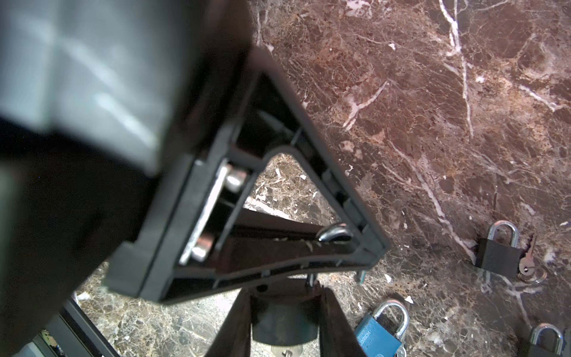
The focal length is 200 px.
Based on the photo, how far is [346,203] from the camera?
0.065 meters

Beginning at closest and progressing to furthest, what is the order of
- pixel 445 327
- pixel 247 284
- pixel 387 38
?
pixel 247 284, pixel 445 327, pixel 387 38

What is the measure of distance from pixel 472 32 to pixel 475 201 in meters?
0.179

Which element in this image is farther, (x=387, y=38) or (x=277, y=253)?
(x=387, y=38)

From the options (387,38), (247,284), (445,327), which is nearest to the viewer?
(247,284)

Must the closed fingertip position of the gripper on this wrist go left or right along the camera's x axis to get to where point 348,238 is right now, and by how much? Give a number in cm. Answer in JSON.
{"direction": "right", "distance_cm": 2.7}

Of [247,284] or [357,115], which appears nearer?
[247,284]

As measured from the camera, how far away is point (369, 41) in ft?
0.767

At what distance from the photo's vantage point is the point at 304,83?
23.4cm

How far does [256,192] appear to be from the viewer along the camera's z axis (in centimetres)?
22.6

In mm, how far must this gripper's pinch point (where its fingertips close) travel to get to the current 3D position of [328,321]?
31

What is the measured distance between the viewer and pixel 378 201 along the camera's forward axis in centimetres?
21.7

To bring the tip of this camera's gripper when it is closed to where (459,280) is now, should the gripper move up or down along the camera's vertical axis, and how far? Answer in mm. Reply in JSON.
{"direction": "down", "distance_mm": 41}

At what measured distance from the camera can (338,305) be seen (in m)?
0.076

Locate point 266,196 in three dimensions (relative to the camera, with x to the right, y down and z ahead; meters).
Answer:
(-0.019, 0.012, 0.225)

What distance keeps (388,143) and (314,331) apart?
0.199 metres

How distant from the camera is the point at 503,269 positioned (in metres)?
0.192

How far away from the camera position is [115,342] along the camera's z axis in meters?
0.222

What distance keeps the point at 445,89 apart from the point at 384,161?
4.04 inches

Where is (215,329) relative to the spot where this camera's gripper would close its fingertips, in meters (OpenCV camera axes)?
(-0.072, 0.096, 0.122)

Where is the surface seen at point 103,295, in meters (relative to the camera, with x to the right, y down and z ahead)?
(-0.206, 0.118, 0.228)

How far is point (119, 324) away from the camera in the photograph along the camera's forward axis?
0.224m

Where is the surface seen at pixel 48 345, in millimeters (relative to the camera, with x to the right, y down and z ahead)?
(-268, 171, 227)

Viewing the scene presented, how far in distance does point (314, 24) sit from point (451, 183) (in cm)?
23.0

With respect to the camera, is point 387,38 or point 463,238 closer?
point 463,238

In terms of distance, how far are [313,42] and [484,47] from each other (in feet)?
0.626

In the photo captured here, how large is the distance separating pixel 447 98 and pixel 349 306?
0.238m
